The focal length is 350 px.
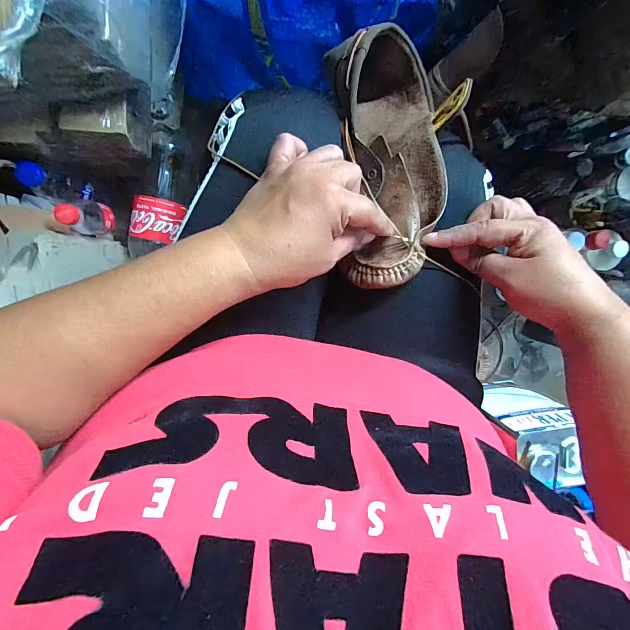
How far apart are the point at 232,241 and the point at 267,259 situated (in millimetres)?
25

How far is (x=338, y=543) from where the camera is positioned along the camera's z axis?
13.7cm

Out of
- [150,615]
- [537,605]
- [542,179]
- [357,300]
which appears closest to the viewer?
[150,615]

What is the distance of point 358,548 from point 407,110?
0.372 metres

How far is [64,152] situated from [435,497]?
0.639 meters

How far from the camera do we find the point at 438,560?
136 millimetres

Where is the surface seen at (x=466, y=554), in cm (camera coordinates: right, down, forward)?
(5.9, 9.3, 13.6)

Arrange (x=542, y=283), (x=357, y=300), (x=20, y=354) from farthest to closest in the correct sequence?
1. (x=357, y=300)
2. (x=542, y=283)
3. (x=20, y=354)

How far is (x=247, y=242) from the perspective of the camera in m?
0.228

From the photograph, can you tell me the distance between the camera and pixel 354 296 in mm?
331

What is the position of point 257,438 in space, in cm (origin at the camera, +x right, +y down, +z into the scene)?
(-2.6, 5.5, 15.7)

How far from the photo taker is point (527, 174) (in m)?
0.664

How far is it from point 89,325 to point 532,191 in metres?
0.753

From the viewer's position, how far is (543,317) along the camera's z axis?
0.864 feet

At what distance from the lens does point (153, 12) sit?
475mm

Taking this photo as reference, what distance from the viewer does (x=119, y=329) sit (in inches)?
8.03

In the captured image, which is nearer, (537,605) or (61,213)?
(537,605)

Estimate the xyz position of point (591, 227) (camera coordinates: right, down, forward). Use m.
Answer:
(0.493, -0.155, 0.626)

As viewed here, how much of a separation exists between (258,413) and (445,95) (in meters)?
0.592

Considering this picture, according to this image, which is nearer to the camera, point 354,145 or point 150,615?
point 150,615

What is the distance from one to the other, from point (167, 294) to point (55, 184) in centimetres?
49.9

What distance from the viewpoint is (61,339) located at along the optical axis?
0.192 m

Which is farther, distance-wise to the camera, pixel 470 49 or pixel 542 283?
pixel 470 49
